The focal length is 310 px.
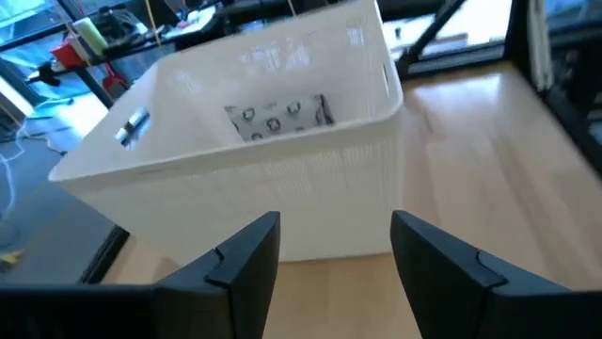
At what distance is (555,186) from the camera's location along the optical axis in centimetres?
38.6

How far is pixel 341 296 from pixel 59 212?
2.67 metres

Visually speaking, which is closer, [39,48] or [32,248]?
[32,248]

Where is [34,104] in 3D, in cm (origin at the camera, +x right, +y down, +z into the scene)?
(-340.1, -86.5, 379.9)

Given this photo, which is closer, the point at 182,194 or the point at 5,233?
the point at 182,194

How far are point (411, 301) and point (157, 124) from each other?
1.612ft

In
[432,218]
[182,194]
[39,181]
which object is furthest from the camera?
[39,181]

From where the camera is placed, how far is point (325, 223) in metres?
0.33

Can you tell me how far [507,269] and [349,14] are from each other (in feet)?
1.39

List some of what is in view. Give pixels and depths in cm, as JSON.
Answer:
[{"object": "bin", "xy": [235, 169], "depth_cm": 27.5}]

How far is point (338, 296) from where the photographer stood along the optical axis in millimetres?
363

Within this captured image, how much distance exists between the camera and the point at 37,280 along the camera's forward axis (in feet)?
5.86

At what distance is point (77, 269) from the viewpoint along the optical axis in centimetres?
176.2

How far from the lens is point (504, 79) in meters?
0.57

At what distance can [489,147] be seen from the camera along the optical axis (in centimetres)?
46.3

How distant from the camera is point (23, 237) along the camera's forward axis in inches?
83.99

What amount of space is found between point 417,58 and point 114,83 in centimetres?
364.2

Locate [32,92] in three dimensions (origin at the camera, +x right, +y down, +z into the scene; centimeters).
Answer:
(-335.2, -98.6, 371.9)
